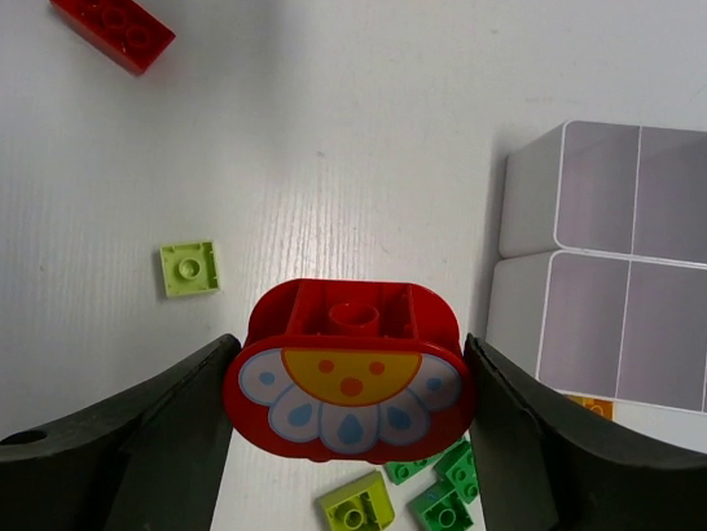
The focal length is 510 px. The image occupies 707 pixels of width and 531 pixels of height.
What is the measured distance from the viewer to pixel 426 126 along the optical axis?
1.307ft

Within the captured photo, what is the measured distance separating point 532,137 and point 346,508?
0.328 metres

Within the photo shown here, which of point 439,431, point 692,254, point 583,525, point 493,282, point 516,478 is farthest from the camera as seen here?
point 493,282

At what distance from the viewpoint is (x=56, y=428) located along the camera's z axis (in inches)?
3.22

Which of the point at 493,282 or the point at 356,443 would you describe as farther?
the point at 493,282

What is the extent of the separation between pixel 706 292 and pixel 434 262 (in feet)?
0.605

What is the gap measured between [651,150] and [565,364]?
0.569 feet

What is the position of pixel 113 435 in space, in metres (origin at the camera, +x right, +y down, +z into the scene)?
(-0.037, 0.026, 0.077)

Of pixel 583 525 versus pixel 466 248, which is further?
pixel 466 248

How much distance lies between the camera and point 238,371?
12.2 cm

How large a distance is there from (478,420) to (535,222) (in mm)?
272

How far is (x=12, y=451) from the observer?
66 millimetres

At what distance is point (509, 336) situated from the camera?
361 millimetres

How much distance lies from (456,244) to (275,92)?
0.571 ft

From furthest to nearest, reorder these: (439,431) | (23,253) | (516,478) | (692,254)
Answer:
(692,254)
(23,253)
(439,431)
(516,478)

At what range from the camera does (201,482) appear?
110 millimetres

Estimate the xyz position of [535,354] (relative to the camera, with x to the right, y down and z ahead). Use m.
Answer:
(0.121, 0.059, 0.329)

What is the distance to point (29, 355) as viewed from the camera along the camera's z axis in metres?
0.301

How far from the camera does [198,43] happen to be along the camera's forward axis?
351mm

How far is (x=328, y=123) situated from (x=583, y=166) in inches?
7.90

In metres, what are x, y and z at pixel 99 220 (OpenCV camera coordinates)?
(-0.157, -0.027, 0.321)

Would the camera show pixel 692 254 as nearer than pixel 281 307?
No

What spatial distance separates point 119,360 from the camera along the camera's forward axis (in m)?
0.315
